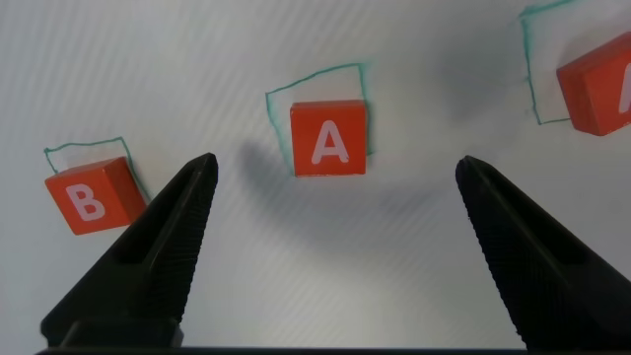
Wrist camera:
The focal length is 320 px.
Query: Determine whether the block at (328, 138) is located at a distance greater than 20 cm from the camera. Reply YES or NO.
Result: NO
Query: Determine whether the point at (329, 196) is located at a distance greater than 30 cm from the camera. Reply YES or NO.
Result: NO
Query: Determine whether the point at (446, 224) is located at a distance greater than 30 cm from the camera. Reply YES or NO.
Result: NO
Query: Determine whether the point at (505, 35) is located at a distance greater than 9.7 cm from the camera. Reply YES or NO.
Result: YES
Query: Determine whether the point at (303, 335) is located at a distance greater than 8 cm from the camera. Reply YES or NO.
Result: YES
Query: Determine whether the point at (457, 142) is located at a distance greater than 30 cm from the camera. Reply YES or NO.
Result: NO
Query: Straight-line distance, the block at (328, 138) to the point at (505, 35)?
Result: around 8.1 cm
